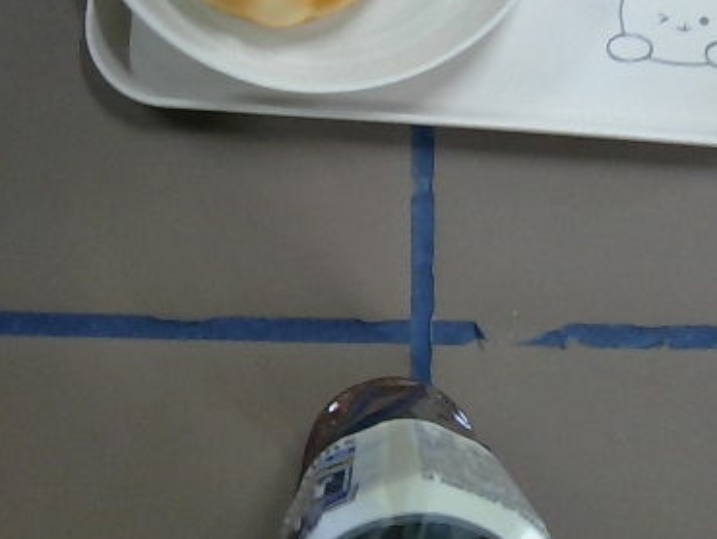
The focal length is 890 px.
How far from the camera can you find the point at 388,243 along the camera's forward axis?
377mm

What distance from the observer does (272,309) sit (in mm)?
375

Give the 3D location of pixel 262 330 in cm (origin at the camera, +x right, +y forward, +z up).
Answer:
(-4.0, 37.5, -2.5)

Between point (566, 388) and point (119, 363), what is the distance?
0.610 feet

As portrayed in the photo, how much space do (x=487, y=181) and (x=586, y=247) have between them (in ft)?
0.164

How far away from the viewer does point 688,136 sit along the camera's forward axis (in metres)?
0.372

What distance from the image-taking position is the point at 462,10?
366 millimetres

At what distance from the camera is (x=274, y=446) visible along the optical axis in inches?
14.67

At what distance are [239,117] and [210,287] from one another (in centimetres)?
7.3

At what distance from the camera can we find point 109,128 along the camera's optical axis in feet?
1.234

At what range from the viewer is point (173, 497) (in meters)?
0.371

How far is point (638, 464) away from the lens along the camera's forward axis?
1.234ft

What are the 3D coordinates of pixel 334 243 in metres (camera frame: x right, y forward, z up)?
(-0.010, 0.376, 0.011)

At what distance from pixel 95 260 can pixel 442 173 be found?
0.494 ft

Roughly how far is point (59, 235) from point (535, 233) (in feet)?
0.658

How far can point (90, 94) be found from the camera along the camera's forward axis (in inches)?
14.82

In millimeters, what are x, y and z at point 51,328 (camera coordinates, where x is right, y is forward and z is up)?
(-128, 373, -24)

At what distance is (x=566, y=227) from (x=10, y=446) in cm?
24.8
